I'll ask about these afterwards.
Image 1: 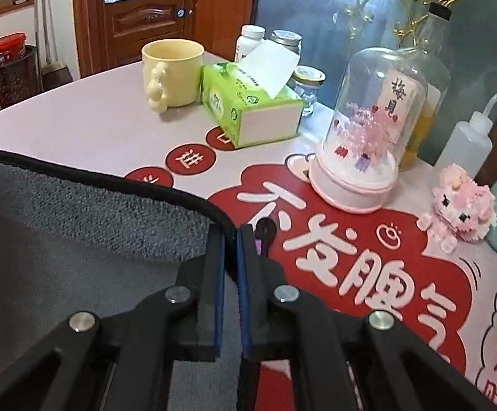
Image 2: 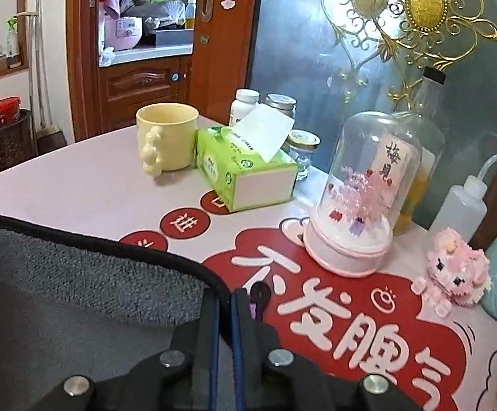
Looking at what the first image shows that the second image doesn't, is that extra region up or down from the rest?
Down.
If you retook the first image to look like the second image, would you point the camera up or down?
Up.
